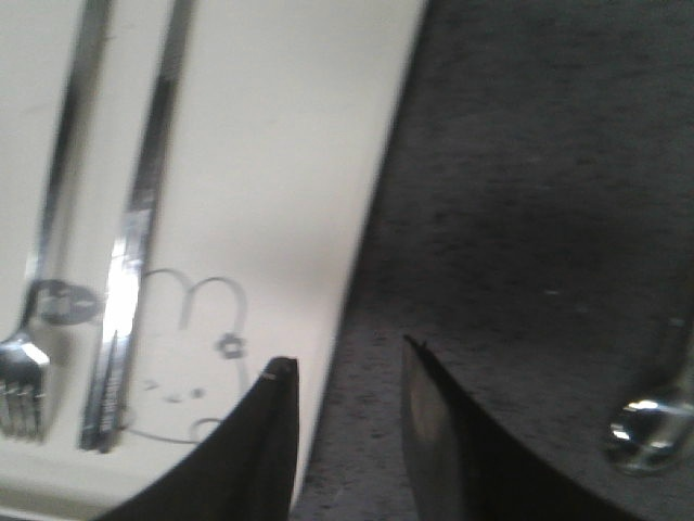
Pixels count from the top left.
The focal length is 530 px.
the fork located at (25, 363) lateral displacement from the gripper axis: left: 5.0 inches
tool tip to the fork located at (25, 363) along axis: 3.3 inches
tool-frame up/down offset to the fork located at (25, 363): down: 1.8 inches
